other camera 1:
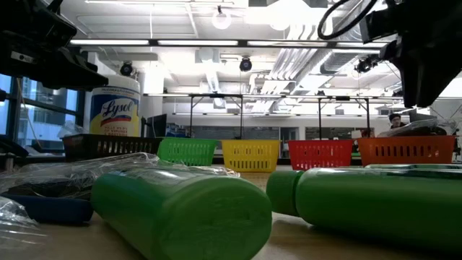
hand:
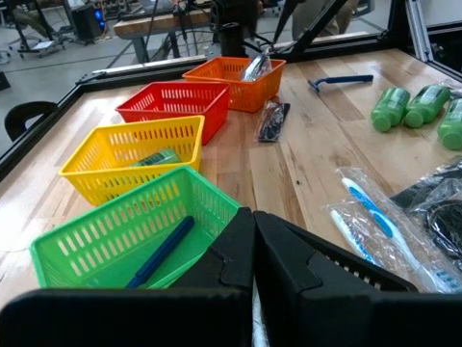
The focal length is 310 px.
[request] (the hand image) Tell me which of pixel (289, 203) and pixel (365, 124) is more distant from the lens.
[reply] pixel (365, 124)
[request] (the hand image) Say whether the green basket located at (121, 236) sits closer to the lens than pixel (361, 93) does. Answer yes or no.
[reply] yes
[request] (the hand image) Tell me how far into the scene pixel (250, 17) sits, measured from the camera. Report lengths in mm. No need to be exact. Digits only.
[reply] 665
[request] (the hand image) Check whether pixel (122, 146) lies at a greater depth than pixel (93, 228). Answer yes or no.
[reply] yes
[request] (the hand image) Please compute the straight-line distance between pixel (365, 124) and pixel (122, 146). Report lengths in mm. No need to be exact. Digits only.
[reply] 381
